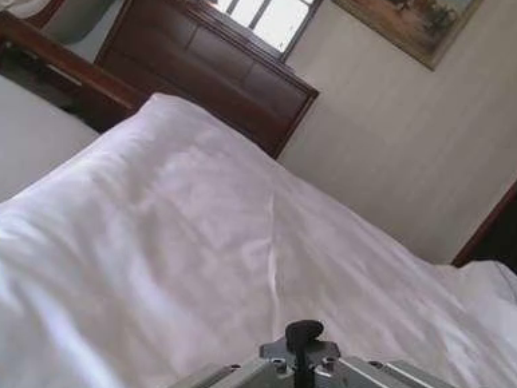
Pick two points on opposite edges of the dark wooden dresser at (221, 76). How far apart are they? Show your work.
Real size ≈ 114.4 cm
Endpoints: (115, 20), (300, 118)
Size in the image = √((300 - 115)² + (118 - 20)²) = 209 px
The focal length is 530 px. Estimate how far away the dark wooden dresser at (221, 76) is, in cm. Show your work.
Distance = focal length × real size / size in the image = 530 × 114.4 / 209 = 290.1 cm
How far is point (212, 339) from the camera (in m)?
0.493
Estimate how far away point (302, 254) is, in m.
0.892
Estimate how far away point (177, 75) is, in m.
2.952
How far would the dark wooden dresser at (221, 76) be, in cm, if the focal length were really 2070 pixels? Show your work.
Distance = focal length × real size / size in the image = 2070 × 114.4 / 209 = 1133.1 cm
